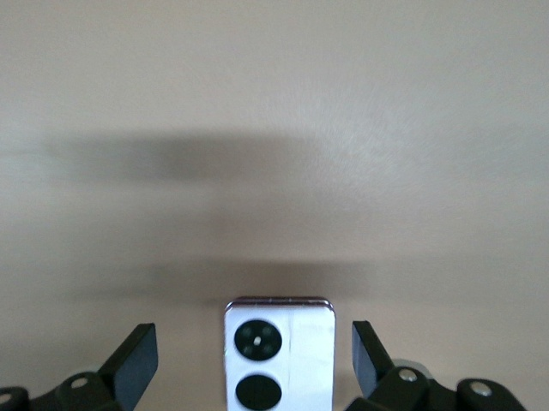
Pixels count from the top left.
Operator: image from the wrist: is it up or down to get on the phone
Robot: Down.
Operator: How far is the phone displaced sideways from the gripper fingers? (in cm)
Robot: Right 1.3 cm.
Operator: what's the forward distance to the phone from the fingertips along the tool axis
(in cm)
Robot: 5.5 cm.
